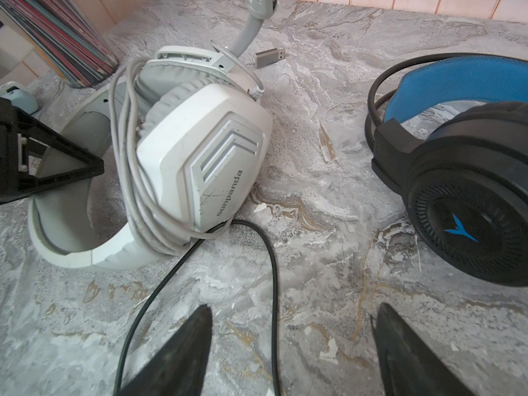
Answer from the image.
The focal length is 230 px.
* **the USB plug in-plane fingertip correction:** left: 0.026 m, then up: 0.089 m
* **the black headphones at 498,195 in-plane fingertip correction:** right: 0.100 m, then up: 0.033 m
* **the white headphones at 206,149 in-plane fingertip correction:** left: 0.051 m, then up: 0.041 m
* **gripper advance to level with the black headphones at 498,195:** 0.034 m
